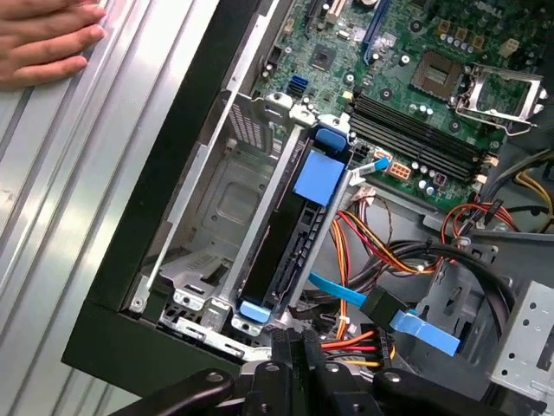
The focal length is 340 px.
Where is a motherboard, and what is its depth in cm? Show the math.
Location: (391, 64)
Endpoints: (287, 17), (505, 113)
Apparent size = √((505 - 287)² + (113 - 17)²) = 238 px
True size ≈ 23.5 cm
Depth = focal length · true size / apparent size = 340 · 23.5 / 238 = 33.6 cm
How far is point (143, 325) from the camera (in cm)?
17.4
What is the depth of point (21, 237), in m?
0.344
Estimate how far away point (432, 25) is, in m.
0.336
